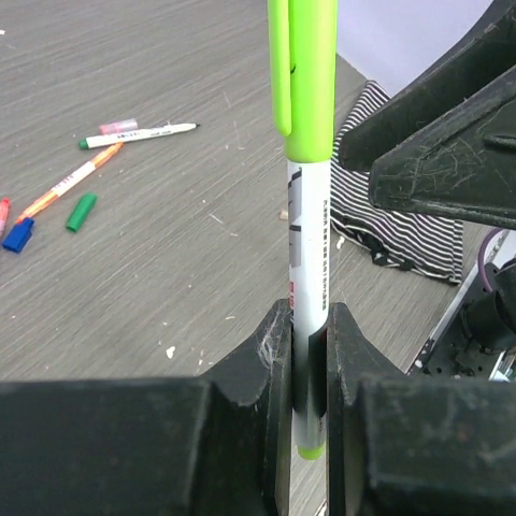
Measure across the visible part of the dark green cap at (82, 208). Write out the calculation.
Actual size ≈ 4.3 cm
Edges: (70, 230), (92, 193)
Size in pixels = sqrt((92 - 70)^2 + (230 - 193)^2) = 43 px
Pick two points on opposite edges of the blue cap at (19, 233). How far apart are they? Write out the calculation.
Actual size ≈ 3.5 cm
Edges: (9, 250), (31, 217)
Size in pixels = sqrt((31 - 9)^2 + (250 - 217)^2) = 40 px
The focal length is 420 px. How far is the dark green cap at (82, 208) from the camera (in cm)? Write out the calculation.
Distance = focal length * actual size / size in pixels = 420 * 4.3 / 43 = 42.0 cm
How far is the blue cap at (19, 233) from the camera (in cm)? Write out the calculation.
Distance = focal length * actual size / size in pixels = 420 * 3.5 / 40 = 36.8 cm
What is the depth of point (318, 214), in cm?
9.7
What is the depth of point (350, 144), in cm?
16.0
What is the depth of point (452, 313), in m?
0.52
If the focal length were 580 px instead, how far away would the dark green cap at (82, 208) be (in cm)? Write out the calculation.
Distance = focal length * actual size / size in pixels = 580 * 4.3 / 43 = 58.0 cm
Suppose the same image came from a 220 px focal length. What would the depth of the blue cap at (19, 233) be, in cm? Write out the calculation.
Distance = focal length * actual size / size in pixels = 220 * 3.5 / 40 = 19.2 cm
